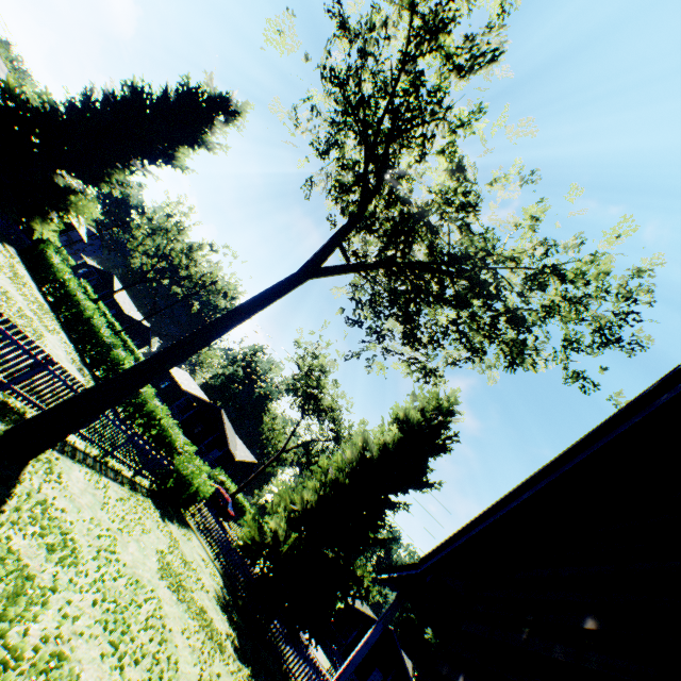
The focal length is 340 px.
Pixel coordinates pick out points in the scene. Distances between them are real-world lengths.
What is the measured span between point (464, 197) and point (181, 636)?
16.4m

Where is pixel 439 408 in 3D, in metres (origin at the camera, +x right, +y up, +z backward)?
(6.26, -4.25, -21.42)

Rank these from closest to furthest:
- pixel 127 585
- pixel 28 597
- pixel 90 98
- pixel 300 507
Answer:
pixel 28 597 → pixel 127 585 → pixel 300 507 → pixel 90 98

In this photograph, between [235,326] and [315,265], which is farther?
[315,265]

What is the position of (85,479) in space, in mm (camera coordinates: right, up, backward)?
(-7134, -3887, -9531)

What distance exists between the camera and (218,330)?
9.35 meters

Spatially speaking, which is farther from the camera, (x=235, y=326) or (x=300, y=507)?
(x=300, y=507)

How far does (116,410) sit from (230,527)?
1838cm

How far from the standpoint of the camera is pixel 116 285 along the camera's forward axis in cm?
6341

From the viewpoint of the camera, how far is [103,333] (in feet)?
77.4

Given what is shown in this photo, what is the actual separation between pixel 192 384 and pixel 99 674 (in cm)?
5703

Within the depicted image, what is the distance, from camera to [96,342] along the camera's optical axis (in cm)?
2347

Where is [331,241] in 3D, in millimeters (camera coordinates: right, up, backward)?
(-326, 3588, -12281)

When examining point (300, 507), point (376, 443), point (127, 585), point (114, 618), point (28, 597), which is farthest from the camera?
point (376, 443)

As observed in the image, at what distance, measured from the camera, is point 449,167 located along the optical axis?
13914 millimetres

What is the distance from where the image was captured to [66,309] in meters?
24.6

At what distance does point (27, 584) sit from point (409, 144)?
51.5 ft

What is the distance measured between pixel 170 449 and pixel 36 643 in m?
15.8

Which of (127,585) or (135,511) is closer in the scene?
(127,585)

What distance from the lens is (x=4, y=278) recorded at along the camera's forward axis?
16.9 m

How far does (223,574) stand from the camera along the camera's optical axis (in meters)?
17.3

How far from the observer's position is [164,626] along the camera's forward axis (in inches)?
313

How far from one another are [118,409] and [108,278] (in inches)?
2162
